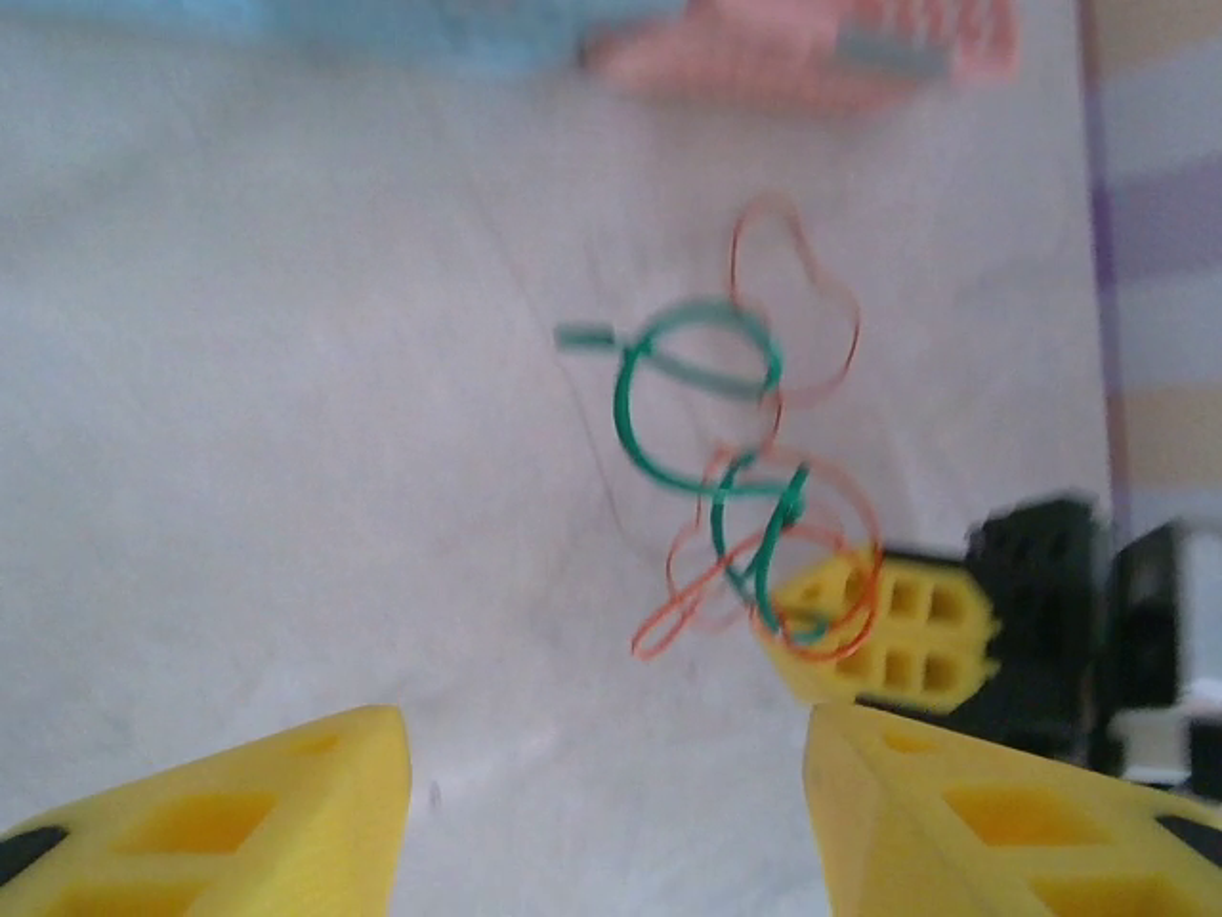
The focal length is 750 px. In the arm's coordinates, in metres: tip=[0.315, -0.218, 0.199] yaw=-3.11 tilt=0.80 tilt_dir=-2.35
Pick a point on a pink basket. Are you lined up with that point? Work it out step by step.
Pink basket: at (760, 52)
Going straight down, the gripper lands at: (264, 602)
Offset right in the image: about 0.163 m
Offset up in the image: about 0.205 m
Image right, in the arm's axes = (cos(yaw), sin(yaw)) = (cos(-3.11), sin(-3.11)) = (-1.000, -0.032)
Image up, in the arm's axes = (-sin(yaw), cos(yaw)) = (0.032, -1.000)
Move = offset right * image right + offset up * image up = 0.163 * (-1.000, -0.032) + 0.205 * (0.032, -1.000) = (-0.156, -0.210) m
Target = tip + move = (0.315, -0.218) + (-0.156, -0.210) = (0.159, -0.428) m
Length of the move = sqrt((-0.156)^2 + (-0.210)^2) = 0.262 m
Lined up (within 0.02 m)? 0.262 >= 0.02, so no
